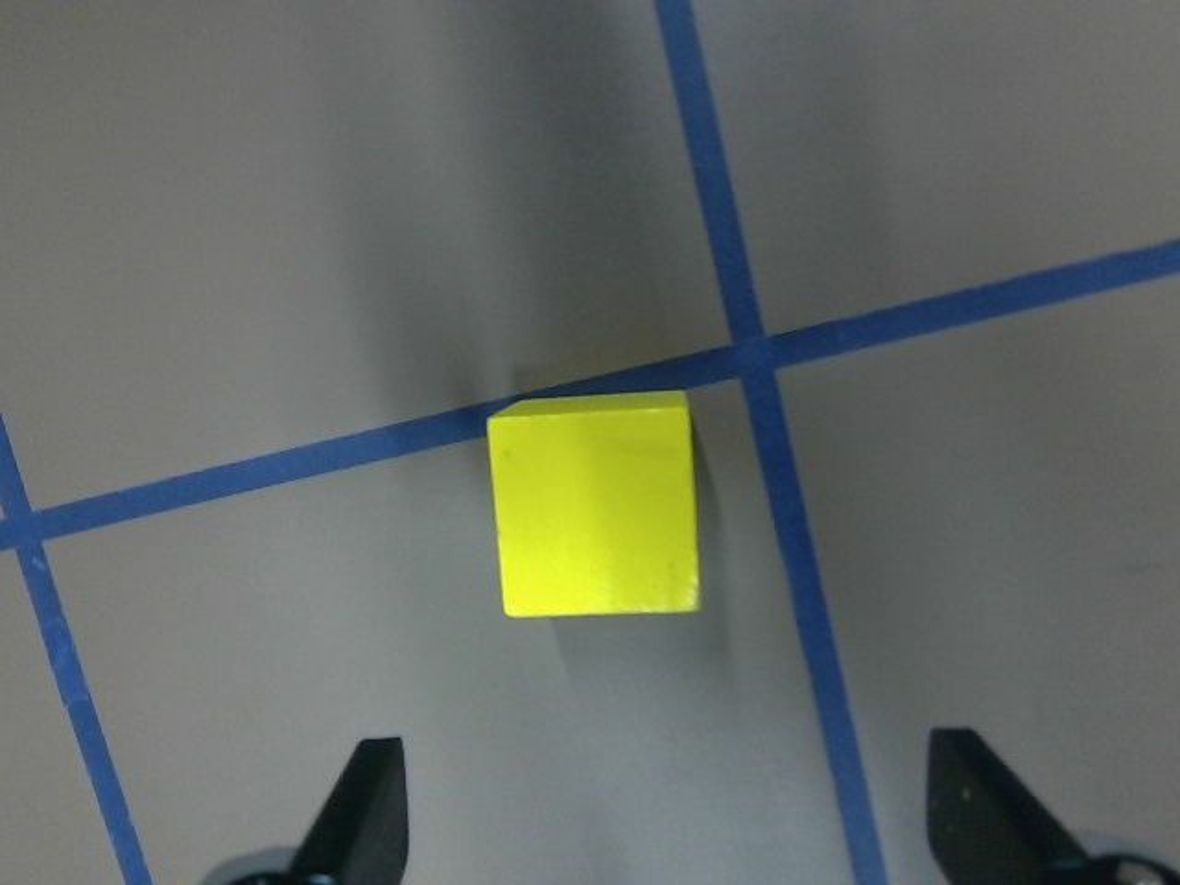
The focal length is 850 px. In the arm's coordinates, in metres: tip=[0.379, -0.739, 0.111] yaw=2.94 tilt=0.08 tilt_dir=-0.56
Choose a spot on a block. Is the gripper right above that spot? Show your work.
Block: pixel (592, 471)
Where the gripper would land: (663, 605)
Gap right in the picture ≈ -0.016 m
Gap up in the picture ≈ 0.047 m
Picture right, in the arm's axes = (cos(yaw), sin(yaw)) = (cos(2.94), sin(2.94)) = (-0.980, 0.200)
Picture up, in the arm's axes = (-sin(yaw), cos(yaw)) = (-0.200, -0.980)
Move = gap right × picture right + gap up × picture up = -0.016 × (-0.980, 0.200) + 0.047 × (-0.200, -0.980) = (0.006, -0.049) m
New position = tip + move = (0.379, -0.739) + (0.006, -0.049) = (0.385, -0.788) m
Length of the move = √(0.006² + (-0.049)²) = 0.049 m
Lined up (within 0.02 m)? 0.049 ≥ 0.02, so no
